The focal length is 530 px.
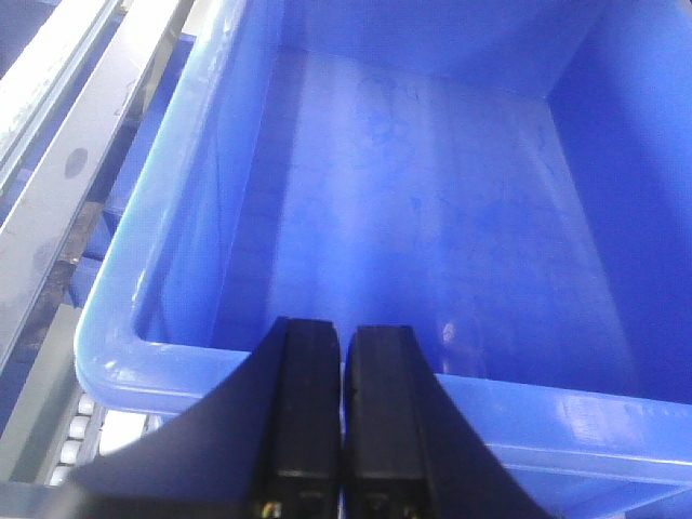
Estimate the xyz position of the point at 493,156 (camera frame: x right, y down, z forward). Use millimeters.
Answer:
(156, -77, 522)

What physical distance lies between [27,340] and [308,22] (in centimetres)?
40.2

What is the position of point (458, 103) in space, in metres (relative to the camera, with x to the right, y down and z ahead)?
(0.133, -0.140, 0.569)

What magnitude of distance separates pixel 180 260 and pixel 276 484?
15.9cm

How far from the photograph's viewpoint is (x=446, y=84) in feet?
1.926

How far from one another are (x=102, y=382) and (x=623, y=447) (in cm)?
16.5

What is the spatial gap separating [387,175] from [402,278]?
0.368 feet

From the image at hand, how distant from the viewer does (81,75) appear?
20.53 inches

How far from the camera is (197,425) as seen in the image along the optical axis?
0.257ft

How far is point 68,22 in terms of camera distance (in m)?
0.550

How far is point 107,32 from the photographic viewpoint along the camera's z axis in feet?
1.901

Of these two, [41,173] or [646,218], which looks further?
[646,218]

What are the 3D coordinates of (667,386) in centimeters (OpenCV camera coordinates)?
(22.5, 10.3, 36.2)

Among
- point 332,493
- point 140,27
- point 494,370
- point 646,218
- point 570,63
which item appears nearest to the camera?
point 332,493

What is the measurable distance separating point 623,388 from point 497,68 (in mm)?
354

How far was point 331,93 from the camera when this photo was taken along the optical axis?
0.541 m

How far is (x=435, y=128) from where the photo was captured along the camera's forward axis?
1.757 ft

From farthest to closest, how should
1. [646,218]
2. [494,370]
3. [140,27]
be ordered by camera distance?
[140,27]
[646,218]
[494,370]

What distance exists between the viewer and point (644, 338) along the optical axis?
389 mm

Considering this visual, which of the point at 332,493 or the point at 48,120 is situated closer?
the point at 332,493

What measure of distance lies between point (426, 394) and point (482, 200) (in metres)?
0.407

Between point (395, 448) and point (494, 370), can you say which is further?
point (494, 370)

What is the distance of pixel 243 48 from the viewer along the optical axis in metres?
0.324
